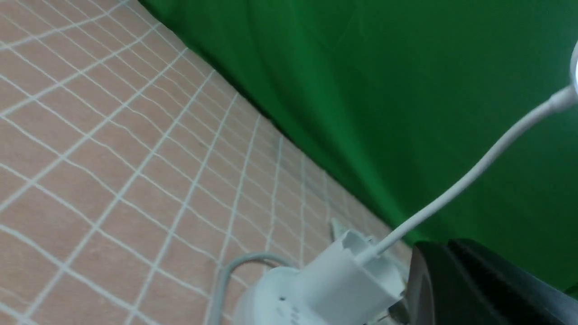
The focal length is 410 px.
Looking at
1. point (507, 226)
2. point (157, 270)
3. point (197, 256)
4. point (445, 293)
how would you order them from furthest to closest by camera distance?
1. point (507, 226)
2. point (197, 256)
3. point (157, 270)
4. point (445, 293)

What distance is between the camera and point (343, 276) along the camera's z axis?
1.047 ft

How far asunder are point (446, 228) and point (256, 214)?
0.445 meters

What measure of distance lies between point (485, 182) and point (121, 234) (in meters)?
0.615

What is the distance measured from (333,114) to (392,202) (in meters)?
0.197

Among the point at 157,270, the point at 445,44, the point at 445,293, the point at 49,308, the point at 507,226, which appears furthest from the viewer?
the point at 507,226

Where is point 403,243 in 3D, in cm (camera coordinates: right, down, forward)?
(20.7, 14.1, 75.4)

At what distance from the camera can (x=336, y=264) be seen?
32.2 centimetres

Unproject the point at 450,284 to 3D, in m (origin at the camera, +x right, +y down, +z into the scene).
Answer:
(0.036, 0.027, 0.094)

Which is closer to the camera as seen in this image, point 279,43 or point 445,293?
point 445,293

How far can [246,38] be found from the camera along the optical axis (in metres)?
0.657

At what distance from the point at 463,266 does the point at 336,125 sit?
1.953 ft

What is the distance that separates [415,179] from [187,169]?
1.456ft

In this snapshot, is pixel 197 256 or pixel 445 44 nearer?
pixel 197 256

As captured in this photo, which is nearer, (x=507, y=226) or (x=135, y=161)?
(x=135, y=161)

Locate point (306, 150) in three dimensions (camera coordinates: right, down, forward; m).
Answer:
(0.028, -0.029, 0.715)

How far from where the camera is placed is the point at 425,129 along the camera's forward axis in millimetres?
680

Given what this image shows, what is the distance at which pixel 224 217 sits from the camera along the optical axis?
40.0 cm

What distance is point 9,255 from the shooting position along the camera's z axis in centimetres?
22.7

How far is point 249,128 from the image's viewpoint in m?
0.616

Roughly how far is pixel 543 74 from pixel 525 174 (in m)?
0.170

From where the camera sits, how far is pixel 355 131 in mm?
700

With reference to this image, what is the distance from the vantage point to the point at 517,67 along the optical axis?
24.37 inches
